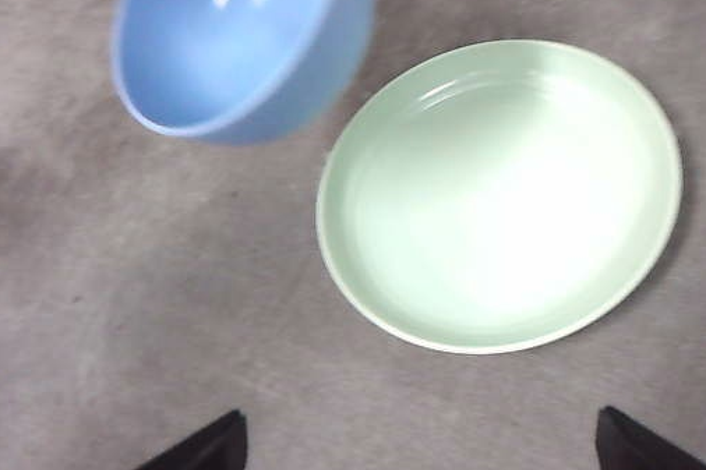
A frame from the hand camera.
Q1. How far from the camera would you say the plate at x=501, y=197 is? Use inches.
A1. about 14.4 in

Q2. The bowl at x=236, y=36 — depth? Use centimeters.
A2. about 33.6 cm

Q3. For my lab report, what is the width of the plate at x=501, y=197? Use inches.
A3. about 8.0 in

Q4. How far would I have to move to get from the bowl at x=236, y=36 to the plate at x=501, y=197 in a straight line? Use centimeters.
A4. about 16.9 cm

